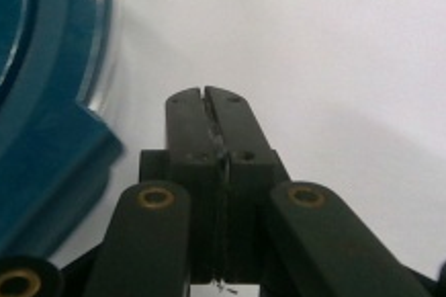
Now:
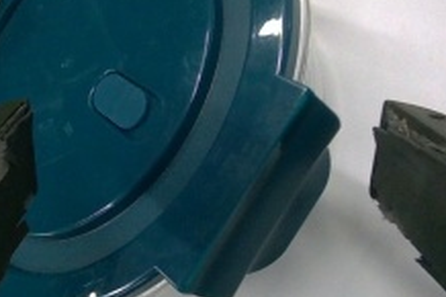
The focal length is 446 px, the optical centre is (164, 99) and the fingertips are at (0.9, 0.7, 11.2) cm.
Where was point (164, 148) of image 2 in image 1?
out of view
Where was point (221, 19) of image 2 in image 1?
[33, 22]
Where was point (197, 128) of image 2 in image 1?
out of view
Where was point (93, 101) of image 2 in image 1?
out of view
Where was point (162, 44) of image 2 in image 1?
out of view
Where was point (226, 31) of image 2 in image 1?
[35, 37]
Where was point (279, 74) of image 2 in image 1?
[80, 102]
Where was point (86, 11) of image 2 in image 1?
out of view
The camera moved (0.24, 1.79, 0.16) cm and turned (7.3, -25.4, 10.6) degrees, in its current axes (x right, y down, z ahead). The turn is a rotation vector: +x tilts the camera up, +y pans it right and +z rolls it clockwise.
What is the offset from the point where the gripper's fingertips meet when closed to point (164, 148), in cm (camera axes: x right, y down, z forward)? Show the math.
In image 1: out of view, so can't triangulate
Estimated depth ~ 10.7 cm
Right of the camera = (x - centre x) * depth / focal length = (164 - 164) * 10.7 / 446 = 0.0 cm
Down from the camera = (y - centre y) * depth / focal length = (148 - 99) * 10.7 / 446 = 1.2 cm
Offset = (right, down, depth) - fingertips = (0.0, 1.2, 10.7) - (0.9, 0.7, 11.2) = (-0.9, 0.5, -0.5) cm
Is that point where the fingertips would close? yes
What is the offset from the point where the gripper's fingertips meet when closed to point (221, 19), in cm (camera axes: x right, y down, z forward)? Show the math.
In image 1: (33, 22)
Lens distortion: small
Without the rotation = (33, 22) rotated by (-7.3, 25.4, -10.6) degrees = (228, 88)
Parallax in y = 88 - 19 = 69 px
Pixels from centre = 88 - 99 = -11 px
Depth = (focal length * move down - pixels from centre * move ahead) / parallax = (446 * 1.79 - (-11) * 0.16) / 69 = (798.34 - (-1.76)) / 69 = 800.1 / 69 = 11.6 cm
Right of the camera = (x - centre x) * depth / focal length = (221 - 164) * 11.6 / 446 = 1.5 cm
Down from the camera = (y - centre y) * depth / focal length = (19 - 99) * 11.6 / 446 = -2.1 cm
Offset = (right, down, depth) - fingertips = (1.5, -2.1, 11.6) - (0.9, 0.7, 11.2) = (0.6, -2.8, 0.4) cm
Is that point where the fingertips would close? no
